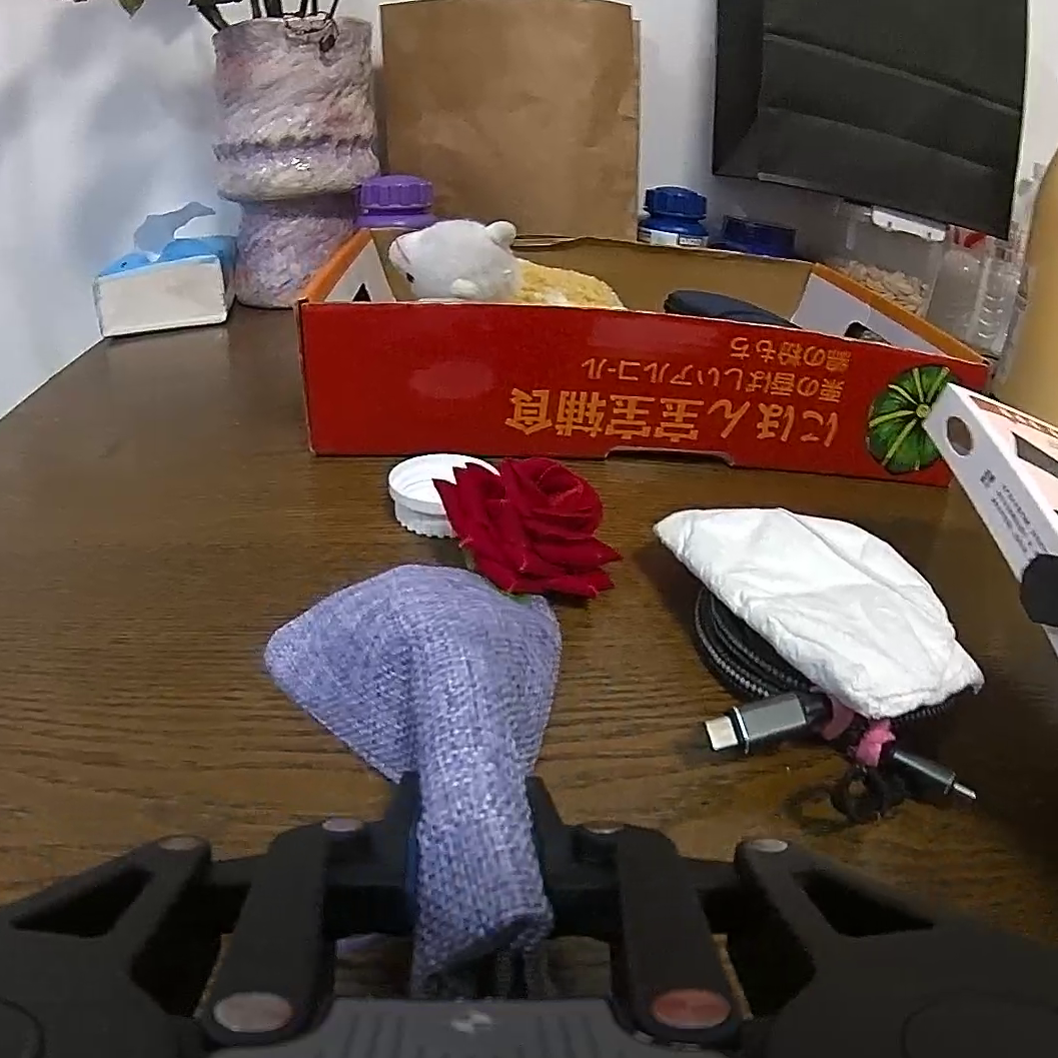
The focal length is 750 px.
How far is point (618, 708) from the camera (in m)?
0.199
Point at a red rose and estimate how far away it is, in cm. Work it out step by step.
Pixel: (526, 522)
Endpoints: (467, 552), (602, 506)
Size in pixels = sqrt((602 - 467)**2 + (552 - 506)**2) = 143 px
Actual size ~ 4.5 cm
Depth = focal length * actual size / size in pixels = 750 * 4.5 / 143 = 23.6 cm
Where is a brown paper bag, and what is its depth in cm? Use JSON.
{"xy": [509, 102], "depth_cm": 47.6}
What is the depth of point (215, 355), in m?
0.447
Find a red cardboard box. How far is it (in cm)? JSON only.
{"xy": [398, 377], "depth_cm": 29.3}
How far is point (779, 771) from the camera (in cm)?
17.8
